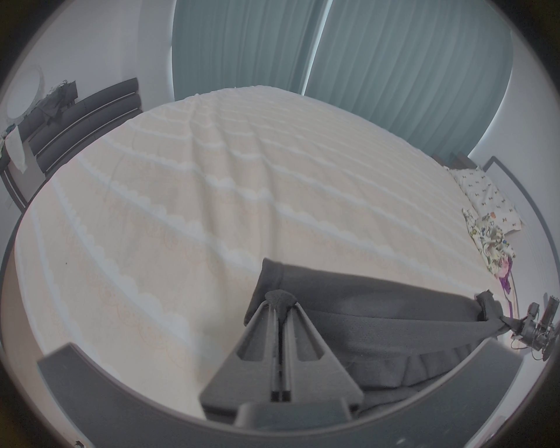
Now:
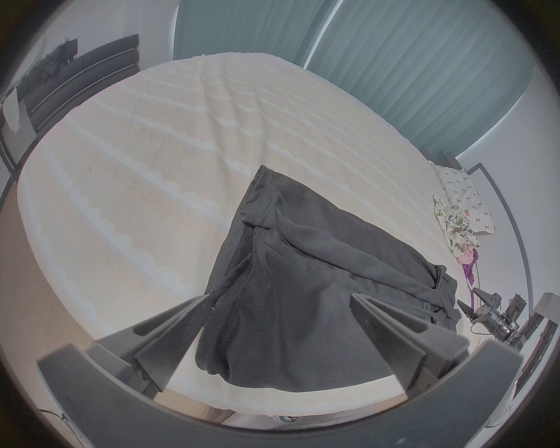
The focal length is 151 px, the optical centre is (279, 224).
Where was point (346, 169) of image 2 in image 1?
[381, 218]
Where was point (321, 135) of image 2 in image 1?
[342, 175]
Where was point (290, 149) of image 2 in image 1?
[308, 209]
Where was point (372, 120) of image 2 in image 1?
[383, 137]
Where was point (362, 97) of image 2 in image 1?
[364, 114]
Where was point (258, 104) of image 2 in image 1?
[260, 147]
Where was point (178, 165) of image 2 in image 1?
[156, 265]
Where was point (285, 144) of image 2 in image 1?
[301, 202]
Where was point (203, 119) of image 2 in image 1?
[189, 181]
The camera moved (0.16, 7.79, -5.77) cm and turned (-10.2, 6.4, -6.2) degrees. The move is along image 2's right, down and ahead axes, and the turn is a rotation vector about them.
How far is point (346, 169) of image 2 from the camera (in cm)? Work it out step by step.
In image 1: (381, 218)
Lens distortion: too large to triangulate
Depth by eye ≈ 27.5 cm
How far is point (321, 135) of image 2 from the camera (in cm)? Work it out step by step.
In image 1: (342, 175)
Lens distortion: too large to triangulate
Depth by eye ≈ 30.1 cm
